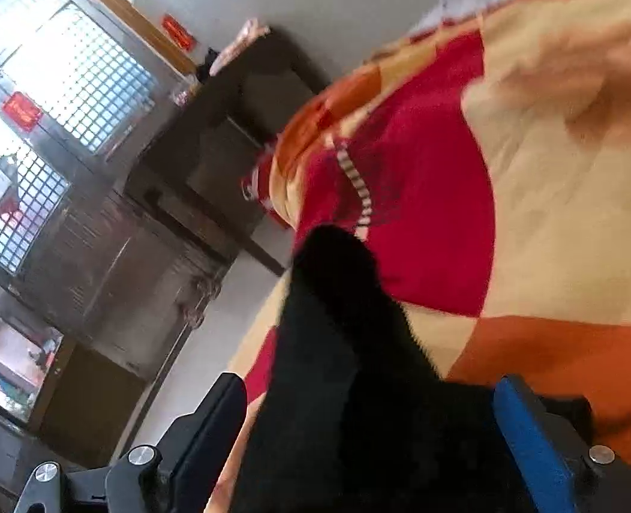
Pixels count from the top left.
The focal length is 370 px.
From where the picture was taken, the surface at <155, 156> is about 125 centimetres away.
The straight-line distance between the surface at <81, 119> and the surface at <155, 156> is 99 centimetres.
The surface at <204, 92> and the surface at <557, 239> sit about 146 centimetres from each other.
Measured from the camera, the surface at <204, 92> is 133 centimetres away.
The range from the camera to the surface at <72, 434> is 175 centimetres.
